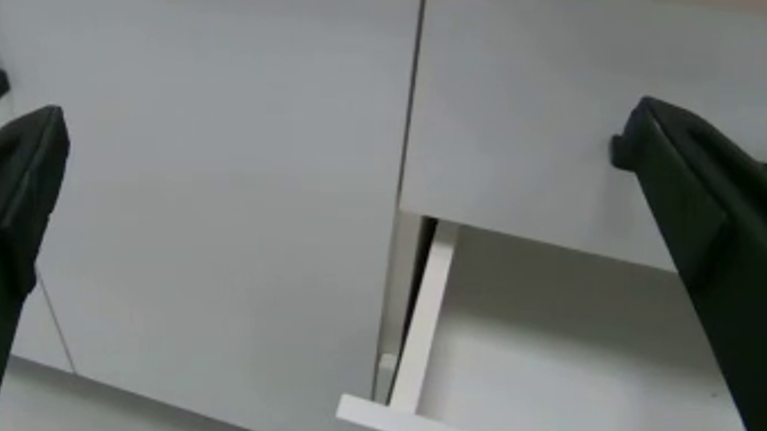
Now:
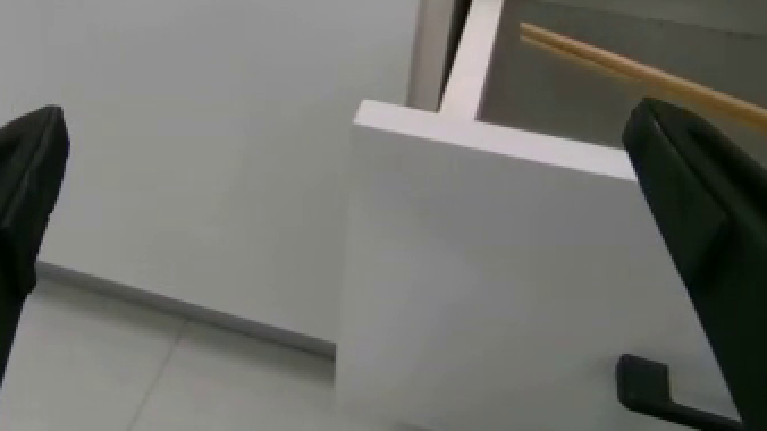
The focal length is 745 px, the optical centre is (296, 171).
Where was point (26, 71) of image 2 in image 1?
[81, 255]
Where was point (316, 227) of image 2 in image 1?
[312, 377]
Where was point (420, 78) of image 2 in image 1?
[393, 292]
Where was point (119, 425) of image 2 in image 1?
out of view
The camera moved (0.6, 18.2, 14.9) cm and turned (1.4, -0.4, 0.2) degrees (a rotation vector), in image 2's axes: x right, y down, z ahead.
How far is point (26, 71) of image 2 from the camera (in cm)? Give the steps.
Same point in image 1: (81, 255)
Lens distortion: small
Corrected for the turn = (81, 255) rotated by (-1.4, 0.4, -0.2) degrees = (86, 274)
Shift in y = 274 − 71 = 203 px
Pixels from centre = 274 − 171 = 103 px
Depth = (focal length × move down − pixels from centre × move ahead) ÷ shift = (745 × 18.2 − 103 × 14.9) ÷ 203 = (13559 − 1534.7) ÷ 203 = 12024.3 ÷ 203 = 59.2 cm
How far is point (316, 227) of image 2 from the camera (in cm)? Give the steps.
Same point in image 1: (312, 377)
Lens distortion: small
Corrected for the turn = (312, 377) rotated by (-1.4, 0.4, -0.2) degrees = (318, 397)
Shift in y = 397 − 227 = 170 px
Pixels from centre = 397 − 171 = 226 px
Depth = (focal length × move down − pixels from centre × move ahead) ÷ shift = (745 × 18.2 − 226 × 14.9) ÷ 170 = (13559 − 3367.4) ÷ 170 = 10191.6 ÷ 170 = 60.0 cm
